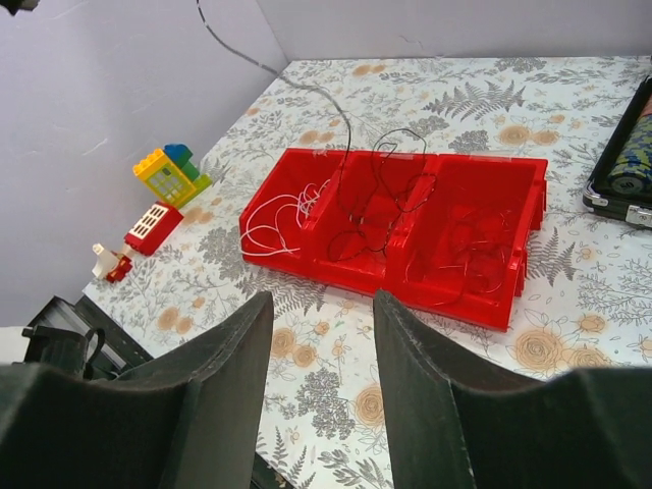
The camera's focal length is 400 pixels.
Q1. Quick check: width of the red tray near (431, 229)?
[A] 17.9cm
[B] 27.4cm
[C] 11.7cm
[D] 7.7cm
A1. A

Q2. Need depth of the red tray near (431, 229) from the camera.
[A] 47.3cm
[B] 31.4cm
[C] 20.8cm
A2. A

